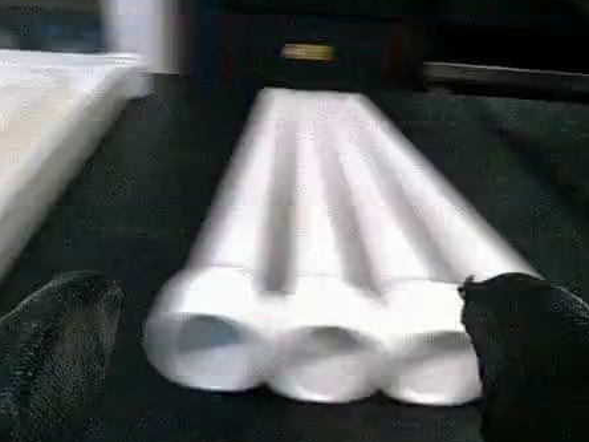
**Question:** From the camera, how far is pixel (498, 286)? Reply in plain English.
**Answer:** The distance from the camera to pixel (498, 286) is 9.6 cm.

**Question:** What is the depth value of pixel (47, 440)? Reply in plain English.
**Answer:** Measured from the camera, pixel (47, 440) is 6.6 cm away.

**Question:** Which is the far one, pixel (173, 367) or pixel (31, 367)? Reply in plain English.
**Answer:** Of pixel (173, 367) and pixel (31, 367), the more remote from the camera is pixel (173, 367).

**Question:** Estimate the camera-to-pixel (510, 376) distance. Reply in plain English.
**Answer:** Pixel (510, 376) appears at a camera distance of 8.7 cm.

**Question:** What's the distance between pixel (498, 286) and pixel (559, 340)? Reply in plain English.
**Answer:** As the crow flies, pixel (498, 286) to pixel (559, 340) is 1.9 cm.

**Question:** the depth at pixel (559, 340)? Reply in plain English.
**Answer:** Along the camera's viewing axis, pixel (559, 340) is 7.8 cm out.

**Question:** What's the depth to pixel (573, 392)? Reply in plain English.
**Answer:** In this image, the depth of pixel (573, 392) is roughly 7.4 cm.

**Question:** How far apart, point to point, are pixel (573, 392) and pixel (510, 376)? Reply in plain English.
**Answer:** In the real scene, pixel (573, 392) and pixel (510, 376) are separated by 1.4 cm, point to point.

